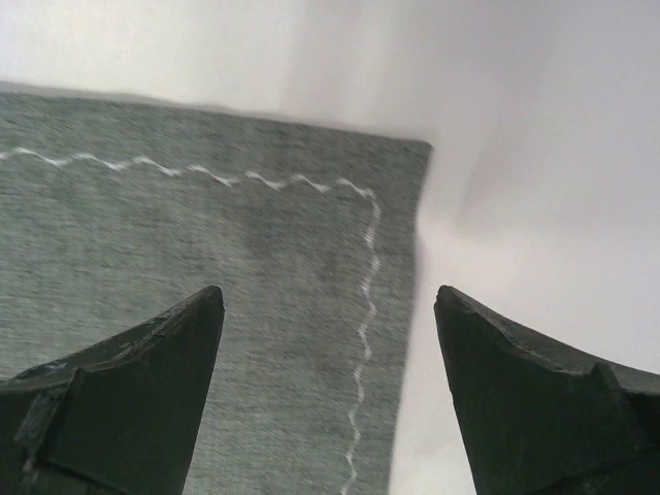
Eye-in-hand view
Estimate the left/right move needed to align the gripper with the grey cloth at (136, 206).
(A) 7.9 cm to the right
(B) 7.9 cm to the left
(B)
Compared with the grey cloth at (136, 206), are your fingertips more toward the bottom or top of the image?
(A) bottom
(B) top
(A)
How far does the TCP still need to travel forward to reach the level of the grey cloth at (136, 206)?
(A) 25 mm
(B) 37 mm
(B)
